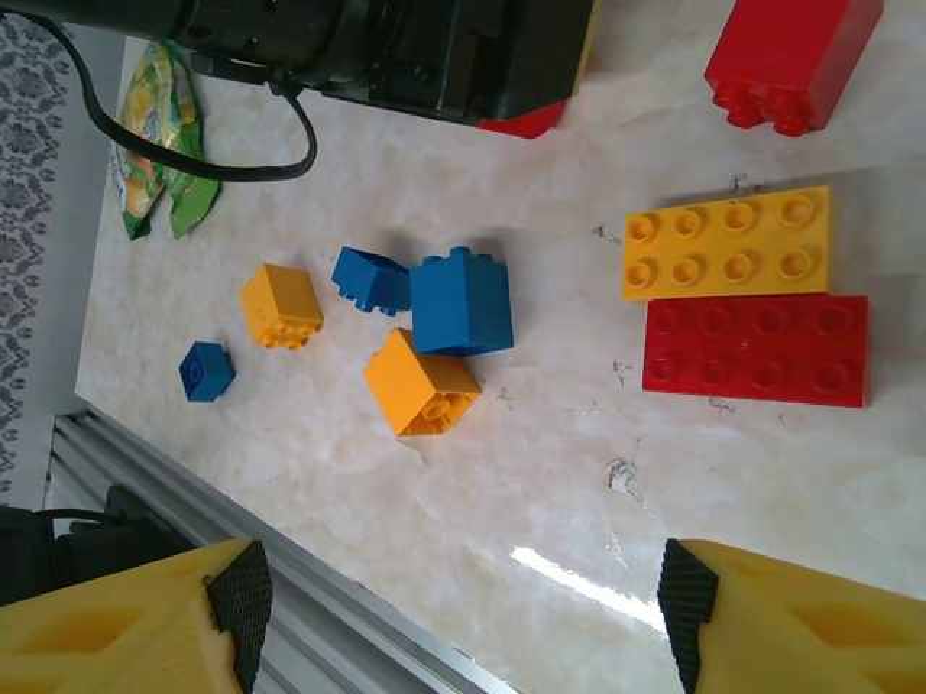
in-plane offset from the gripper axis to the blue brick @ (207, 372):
6.9 inches left and 4.3 inches down
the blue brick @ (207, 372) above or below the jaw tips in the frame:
above
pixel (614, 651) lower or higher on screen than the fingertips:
lower
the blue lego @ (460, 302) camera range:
9.3 inches
